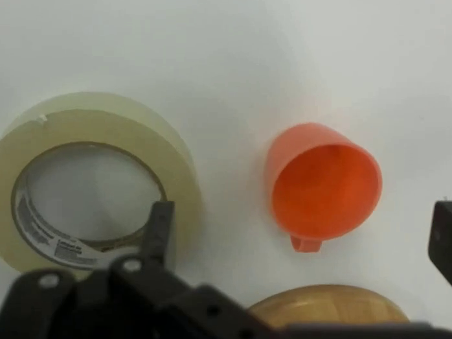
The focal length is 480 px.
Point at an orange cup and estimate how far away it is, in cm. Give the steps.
Pixel: (324, 179)
Edges: (287, 129), (350, 230)
Size in pixels = √((350 − 287)² + (230 − 129)²) = 119 px
Actual size ≈ 6.5 cm
Depth = focal length × actual size ÷ size in pixels = 480 × 6.5 ÷ 119 = 26.2 cm
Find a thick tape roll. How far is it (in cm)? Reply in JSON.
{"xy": [101, 119], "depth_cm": 23.4}
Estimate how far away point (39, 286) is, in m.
0.10
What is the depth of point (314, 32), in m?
0.25
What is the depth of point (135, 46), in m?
0.24
